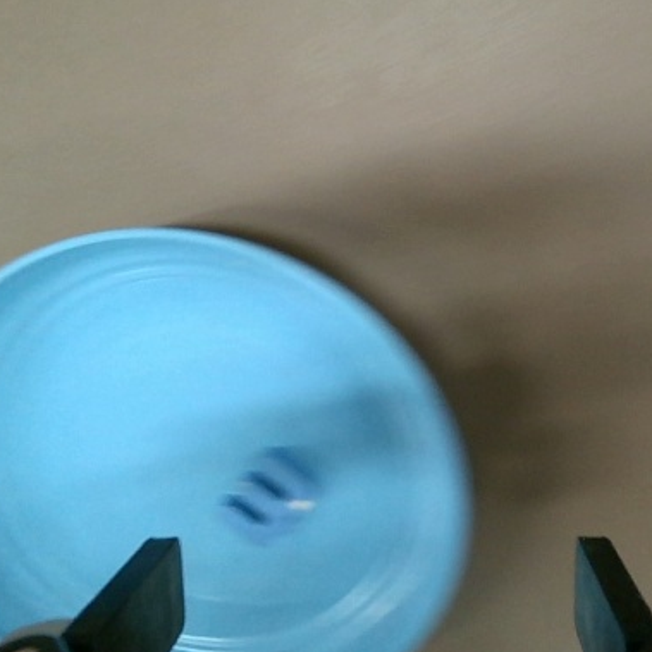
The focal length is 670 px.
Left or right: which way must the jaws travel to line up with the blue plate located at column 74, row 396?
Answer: left
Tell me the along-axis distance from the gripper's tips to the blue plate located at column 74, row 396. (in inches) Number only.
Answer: 3.1
